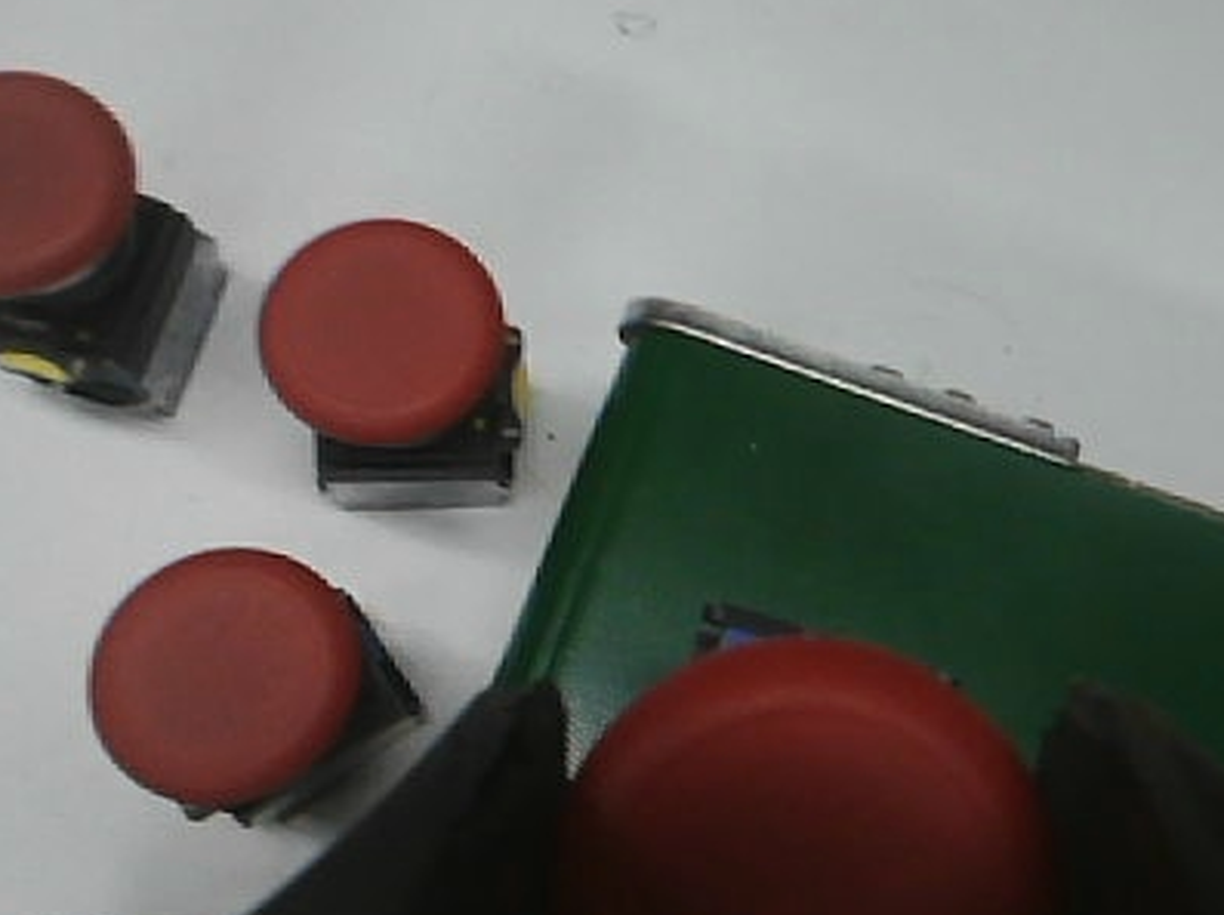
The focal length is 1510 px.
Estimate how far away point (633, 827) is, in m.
0.11
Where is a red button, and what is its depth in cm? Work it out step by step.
Location: (7, 177)
Edges: (6, 72), (6, 297)
Size in pixels = 297 − 72 = 225 px
Real size ≈ 3.7 cm
Depth = focal length × real size / size in pixels = 1510 × 3.7 / 225 = 24.8 cm
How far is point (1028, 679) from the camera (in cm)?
24.6
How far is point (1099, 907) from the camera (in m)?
0.11
